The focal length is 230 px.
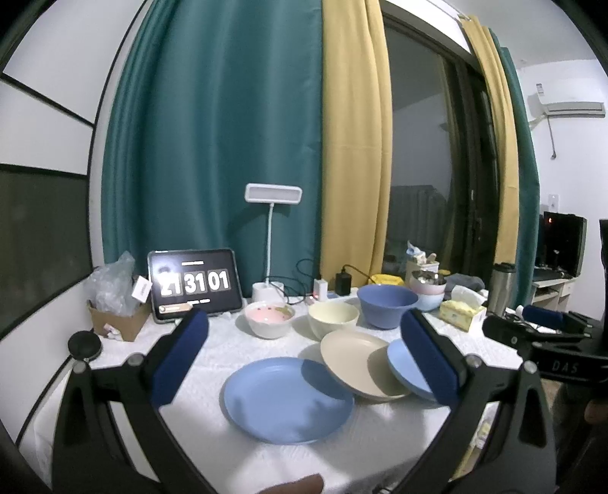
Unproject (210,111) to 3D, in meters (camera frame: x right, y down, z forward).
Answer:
(-0.269, -0.392, 0.564)

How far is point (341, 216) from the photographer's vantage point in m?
0.704

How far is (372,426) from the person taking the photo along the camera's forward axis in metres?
0.251

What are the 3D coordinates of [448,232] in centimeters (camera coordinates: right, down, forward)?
(101.5, -9.1, 139.5)

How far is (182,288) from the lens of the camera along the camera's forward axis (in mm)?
533

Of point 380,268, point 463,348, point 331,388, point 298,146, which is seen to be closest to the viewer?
point 331,388

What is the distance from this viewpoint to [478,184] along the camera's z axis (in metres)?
1.029

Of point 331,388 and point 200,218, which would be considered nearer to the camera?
point 331,388

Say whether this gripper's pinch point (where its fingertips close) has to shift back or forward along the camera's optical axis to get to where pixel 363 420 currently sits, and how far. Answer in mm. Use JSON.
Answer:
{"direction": "forward", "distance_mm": 134}

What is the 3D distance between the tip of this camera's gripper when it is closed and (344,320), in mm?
459

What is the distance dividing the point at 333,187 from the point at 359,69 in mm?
420

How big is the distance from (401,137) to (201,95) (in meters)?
1.272

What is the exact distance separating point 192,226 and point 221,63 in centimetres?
52.1

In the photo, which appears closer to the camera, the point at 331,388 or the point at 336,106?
the point at 331,388

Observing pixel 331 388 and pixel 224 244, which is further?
pixel 224 244

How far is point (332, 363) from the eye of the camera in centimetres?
35.5

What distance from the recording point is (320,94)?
0.639m

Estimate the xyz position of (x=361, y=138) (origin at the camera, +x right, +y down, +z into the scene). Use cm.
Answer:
(18.0, -32.7, 64.2)

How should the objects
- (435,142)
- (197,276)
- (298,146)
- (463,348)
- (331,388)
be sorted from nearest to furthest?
(331,388), (463,348), (197,276), (298,146), (435,142)

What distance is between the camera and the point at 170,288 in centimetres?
51.4

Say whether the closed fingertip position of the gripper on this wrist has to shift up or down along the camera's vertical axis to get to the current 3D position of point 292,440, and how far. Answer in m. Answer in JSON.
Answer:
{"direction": "down", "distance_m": 0.222}

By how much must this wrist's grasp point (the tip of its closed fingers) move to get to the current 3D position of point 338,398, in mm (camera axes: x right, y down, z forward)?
(57, 208, 179)

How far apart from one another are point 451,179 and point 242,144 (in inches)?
54.74

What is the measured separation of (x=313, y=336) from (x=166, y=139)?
0.644 meters

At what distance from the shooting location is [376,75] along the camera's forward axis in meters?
0.588

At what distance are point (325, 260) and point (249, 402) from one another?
1.661 ft

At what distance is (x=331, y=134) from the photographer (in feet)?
2.116
